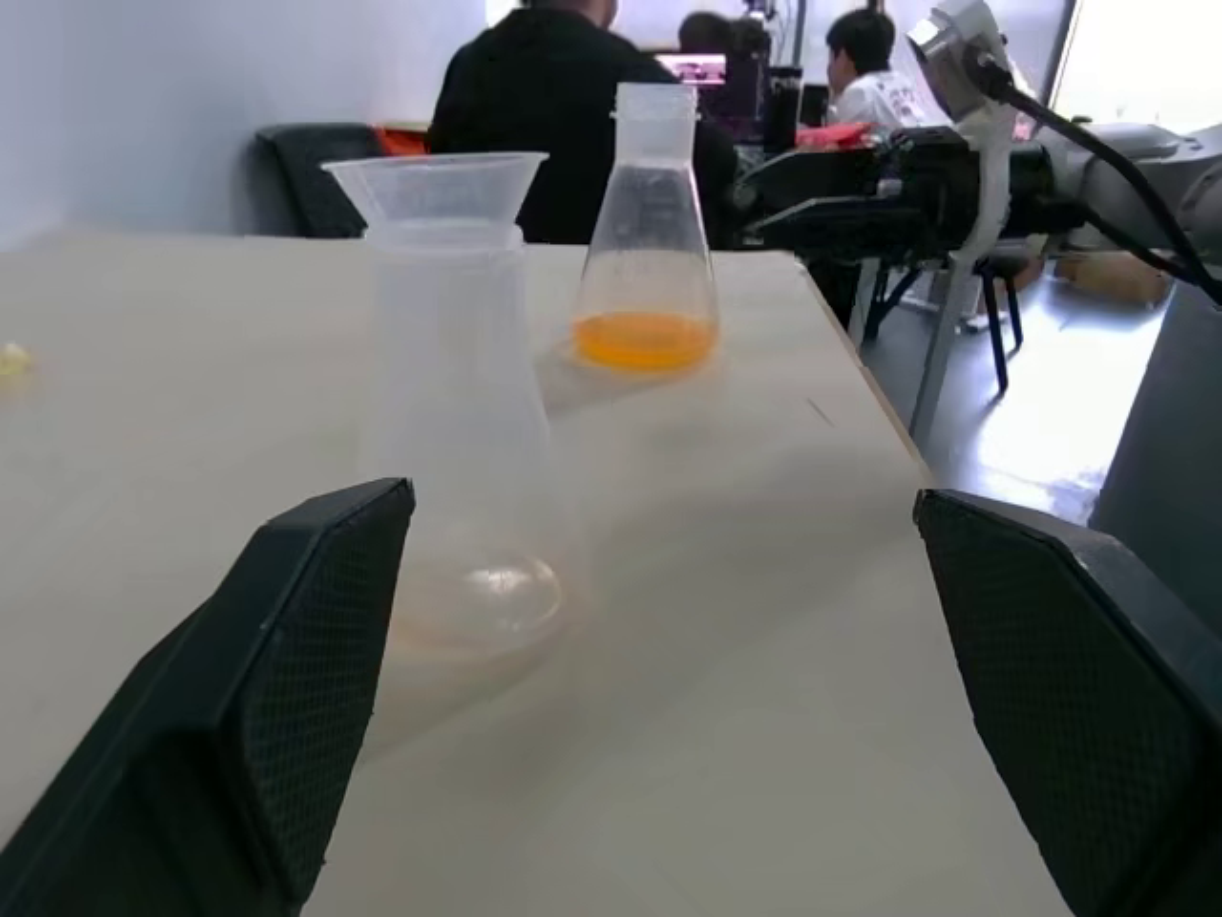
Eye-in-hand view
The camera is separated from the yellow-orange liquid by 0.456 m.
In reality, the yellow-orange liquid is 0.039 m wide.
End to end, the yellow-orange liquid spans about 0.089 m.
